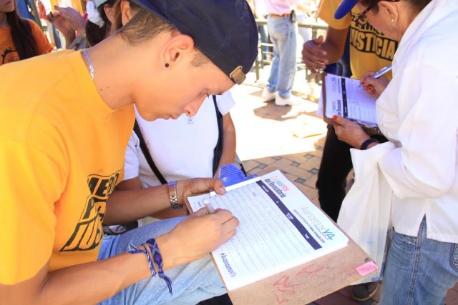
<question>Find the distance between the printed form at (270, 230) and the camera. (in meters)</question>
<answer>About 1.104 meters from the camera.</answer>
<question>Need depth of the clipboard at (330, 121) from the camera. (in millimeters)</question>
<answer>I'd say 1431 millimeters.</answer>
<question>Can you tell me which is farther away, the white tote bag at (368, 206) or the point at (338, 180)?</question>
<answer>The more distant is the point at (338, 180).</answer>
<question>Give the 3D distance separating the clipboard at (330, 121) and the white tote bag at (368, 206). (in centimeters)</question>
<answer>Best guess: 24.9 centimeters.</answer>
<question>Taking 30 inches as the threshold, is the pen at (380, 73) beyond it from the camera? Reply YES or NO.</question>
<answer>YES</answer>
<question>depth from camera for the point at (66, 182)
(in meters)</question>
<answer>1.001 meters, roughly.</answer>
